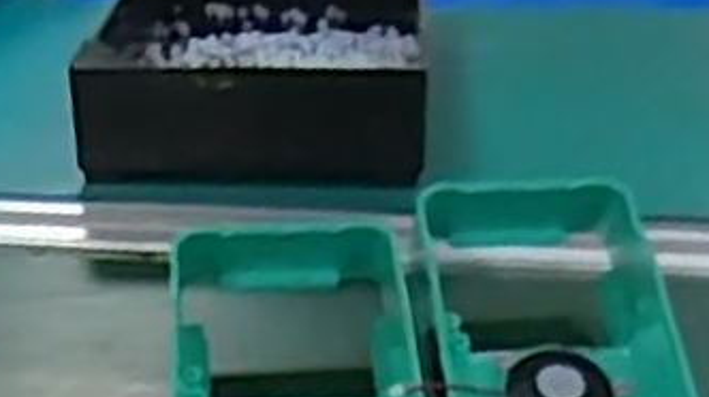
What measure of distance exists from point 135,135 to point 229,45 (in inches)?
7.26

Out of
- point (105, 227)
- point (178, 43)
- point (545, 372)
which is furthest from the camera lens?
point (178, 43)

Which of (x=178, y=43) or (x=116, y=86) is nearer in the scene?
(x=116, y=86)

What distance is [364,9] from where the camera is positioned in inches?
35.88

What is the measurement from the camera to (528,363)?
1.730 ft

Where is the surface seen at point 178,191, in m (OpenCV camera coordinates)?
(-0.079, -0.003, 0.693)

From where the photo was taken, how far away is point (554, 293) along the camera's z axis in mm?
616

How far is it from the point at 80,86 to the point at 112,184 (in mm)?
47

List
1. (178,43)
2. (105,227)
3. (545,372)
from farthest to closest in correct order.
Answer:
(178,43) > (105,227) > (545,372)

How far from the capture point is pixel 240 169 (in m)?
0.694

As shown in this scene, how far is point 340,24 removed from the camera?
0.887 metres

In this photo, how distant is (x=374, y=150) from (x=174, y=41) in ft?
0.730

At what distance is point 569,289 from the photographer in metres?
0.616

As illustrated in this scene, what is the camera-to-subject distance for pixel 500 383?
523 millimetres

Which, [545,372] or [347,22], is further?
[347,22]

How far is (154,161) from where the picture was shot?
693 millimetres

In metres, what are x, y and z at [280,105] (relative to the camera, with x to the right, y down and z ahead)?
(-0.033, -0.041, 0.688)

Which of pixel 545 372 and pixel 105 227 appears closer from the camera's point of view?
pixel 545 372

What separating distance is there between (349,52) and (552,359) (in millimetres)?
353

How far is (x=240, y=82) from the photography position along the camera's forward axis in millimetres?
685

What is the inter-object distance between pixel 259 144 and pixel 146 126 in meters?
0.051

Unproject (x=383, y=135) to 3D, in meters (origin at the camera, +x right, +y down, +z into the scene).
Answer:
(0.013, -0.028, 0.693)

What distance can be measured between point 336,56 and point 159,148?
0.589 ft
